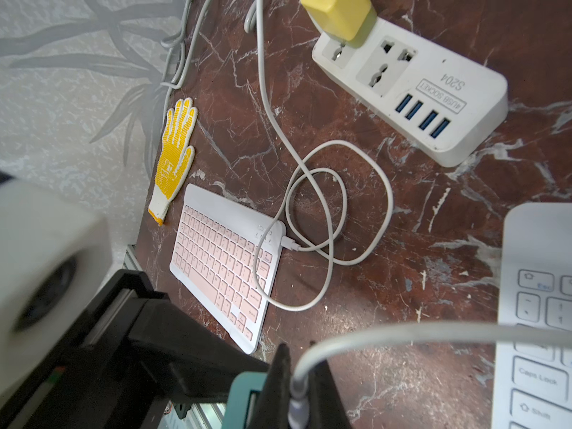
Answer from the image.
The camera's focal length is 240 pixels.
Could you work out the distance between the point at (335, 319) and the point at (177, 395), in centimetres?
Somewhere around 13.1 cm.
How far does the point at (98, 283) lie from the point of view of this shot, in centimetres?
Estimated at 7.3 cm.
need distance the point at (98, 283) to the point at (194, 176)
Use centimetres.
approx 37.8 cm
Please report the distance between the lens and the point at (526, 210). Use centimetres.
Roughly 13.4 cm from the viewpoint.
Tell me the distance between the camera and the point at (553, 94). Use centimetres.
The camera is 13.4 cm from the point at (553, 94).
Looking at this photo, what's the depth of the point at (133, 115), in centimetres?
I'd estimate 55.6 cm.
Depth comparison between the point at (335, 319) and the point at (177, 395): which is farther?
the point at (335, 319)
